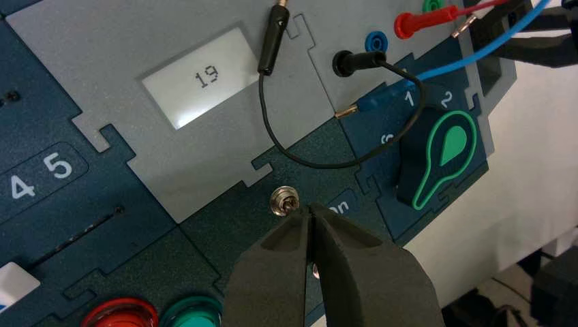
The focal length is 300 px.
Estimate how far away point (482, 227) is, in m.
0.393
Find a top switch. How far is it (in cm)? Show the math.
Position in the image: (284, 200)
Endpoints: (270, 201), (298, 201)
Size in pixels = 298 − 270 = 28 px
Physical size ≈ 1.6 cm
Distance from the camera = focal length × physical size / size in pixels = 300 × 1.6 / 28 = 17.1 cm
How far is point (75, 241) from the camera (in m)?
0.128
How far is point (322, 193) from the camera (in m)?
0.175
